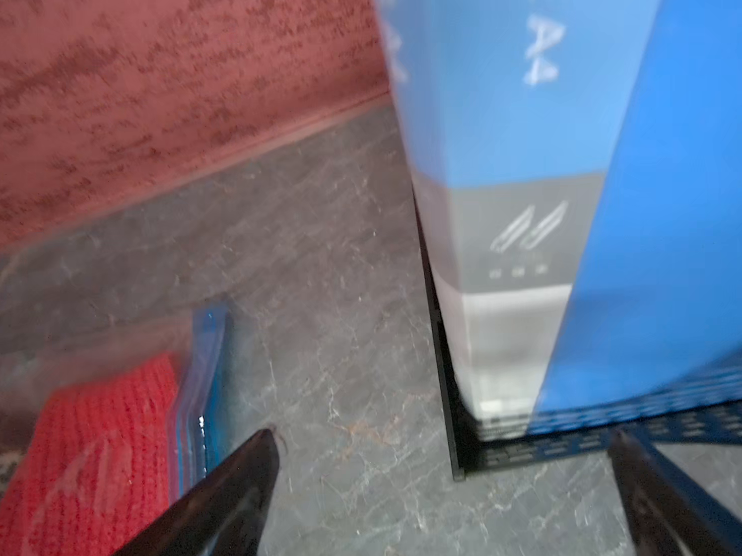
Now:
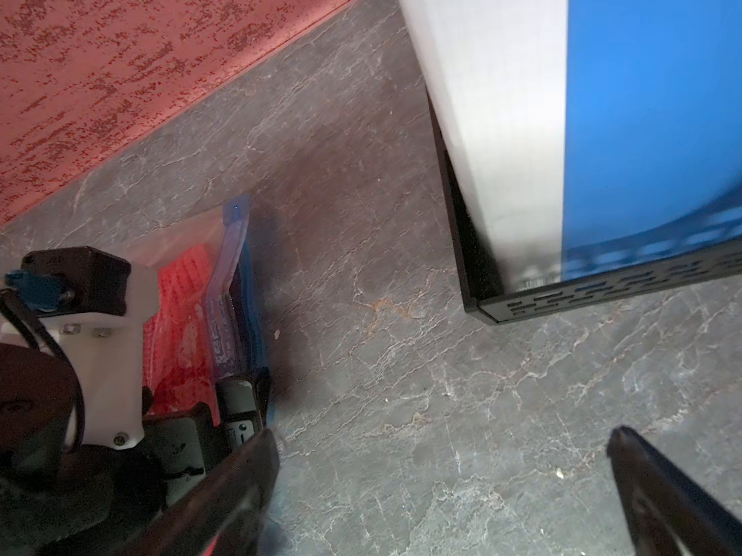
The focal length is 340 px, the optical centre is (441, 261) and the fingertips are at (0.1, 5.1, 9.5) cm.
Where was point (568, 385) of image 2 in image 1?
[529, 518]
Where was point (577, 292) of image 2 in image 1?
[544, 445]
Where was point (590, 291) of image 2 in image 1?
[556, 444]
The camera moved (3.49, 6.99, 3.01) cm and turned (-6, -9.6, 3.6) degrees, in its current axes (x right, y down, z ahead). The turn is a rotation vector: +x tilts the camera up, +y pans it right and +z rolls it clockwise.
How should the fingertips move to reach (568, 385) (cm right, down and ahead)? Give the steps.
Match in image 1: (529, 518)
Lens distortion: small, but non-square pixels can throw off triangulation
Estimated depth ≈ 22.3 cm
Right of the camera ≈ 8.4 cm
Down from the camera ≈ 7.6 cm
Offset = (right, down, depth) − fingertips = (8.4, 7.6, 22.3) − (0.1, 5.1, 9.5) = (8.3, 2.5, 12.8) cm
Between the fingers? no
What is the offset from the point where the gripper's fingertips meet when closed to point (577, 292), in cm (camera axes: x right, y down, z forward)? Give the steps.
Match in image 1: (544, 445)
Lens distortion: small, but non-square pixels can throw off triangulation
Estimated depth ≈ 18.5 cm
Right of the camera = (x − centre x) × depth / focal length = (577 − 441) × 18.5 / 340 = 7.4 cm
Down from the camera = (y − centre y) × depth / focal length = (292 − 261) × 18.5 / 340 = 1.7 cm
Offset = (right, down, depth) − fingertips = (7.4, 1.7, 18.5) − (0.1, 5.1, 9.5) = (7.3, -3.4, 9.0) cm
Between the fingers? no
